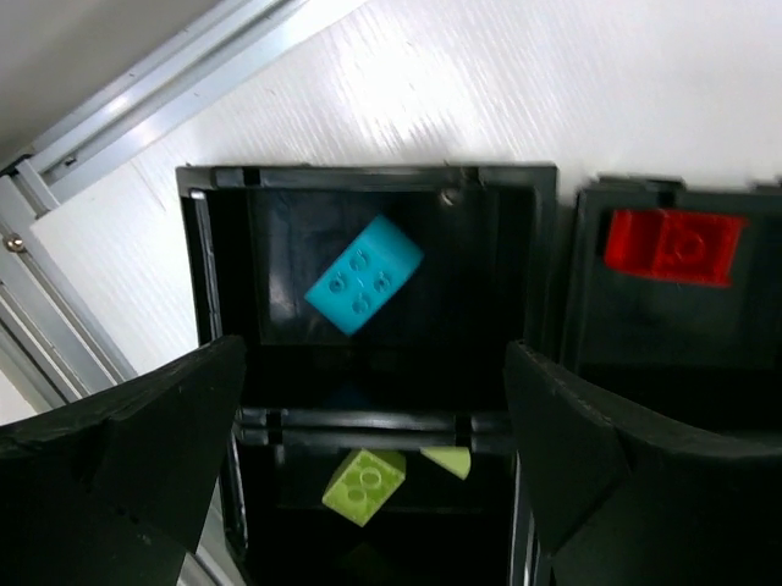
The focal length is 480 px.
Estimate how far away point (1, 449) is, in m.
0.06
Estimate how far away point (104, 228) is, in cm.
28.7
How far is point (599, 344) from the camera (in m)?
0.29
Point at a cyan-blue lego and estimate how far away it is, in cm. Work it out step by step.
Location: (381, 259)
Opposite edges: (328, 318), (403, 235)
Apparent size = √((403 − 328)² + (318 − 235)²) = 112 px
Actual size ≈ 5.9 cm
Depth = focal length × actual size / apparent size = 480 × 5.9 / 112 = 25.3 cm
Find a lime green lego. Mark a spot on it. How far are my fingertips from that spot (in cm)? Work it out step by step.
Where the fingertips would meet: at (371, 351), depth ≈ 14.9 cm
Lime green lego: at (368, 476), depth ≈ 29.5 cm
Forward = object depth − fingertip depth = 29.5 − 14.9 = 14.6 cm
Right of the fingertips ≈ -0.8 cm
Down from the fingertips ≈ 9.4 cm
Distance = √(forward² + right² + down²) = √(14.6² + (-0.8)² + 9.4²) = 17.4 cm
